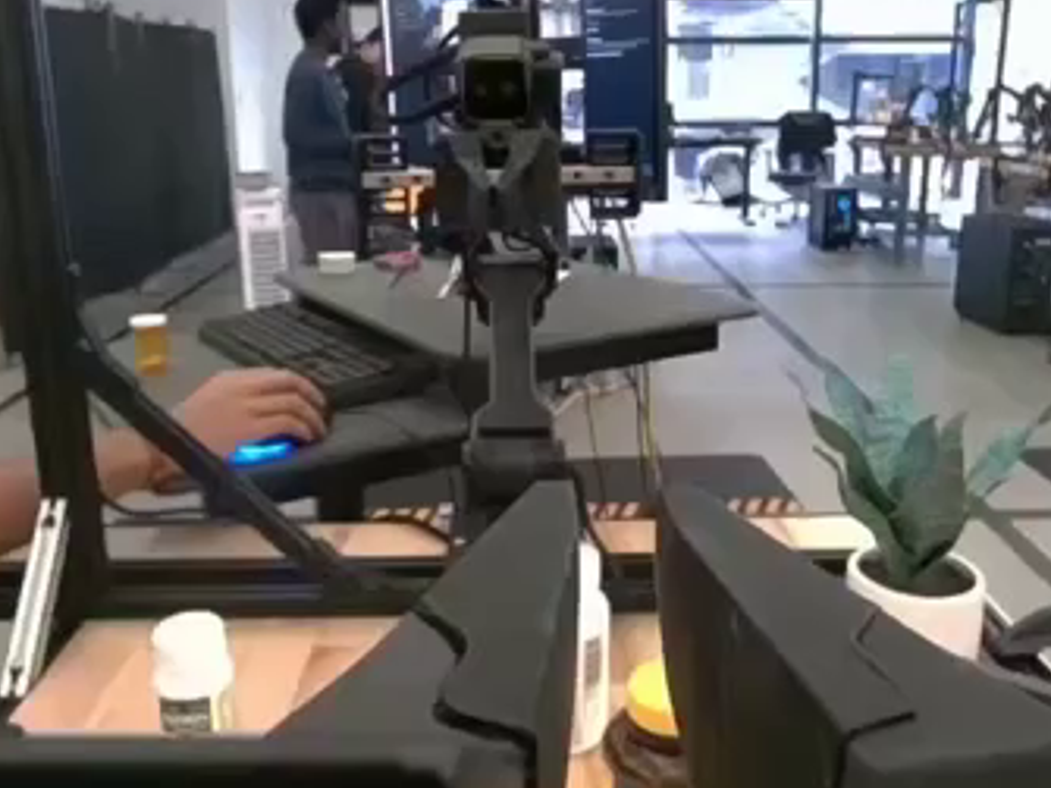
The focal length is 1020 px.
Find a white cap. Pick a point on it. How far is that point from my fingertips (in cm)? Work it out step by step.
Where the fingertips would meet: at (629, 519), depth ≈ 10.9 cm
White cap: at (192, 638), depth ≈ 63.4 cm
Forward = object depth - fingertip depth = 63.4 - 10.9 = 52.5 cm
Right of the fingertips ≈ -22.2 cm
Down from the fingertips ≈ 16.4 cm
Distance = sqrt(forward^2 + right^2 + down^2) = sqrt(52.5^2 + (-22.2)^2 + 16.4^2) = 59.3 cm
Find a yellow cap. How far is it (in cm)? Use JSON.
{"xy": [644, 714], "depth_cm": 49.9}
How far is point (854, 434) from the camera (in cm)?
72.4
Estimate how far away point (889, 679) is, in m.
0.064
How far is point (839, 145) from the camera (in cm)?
563.8
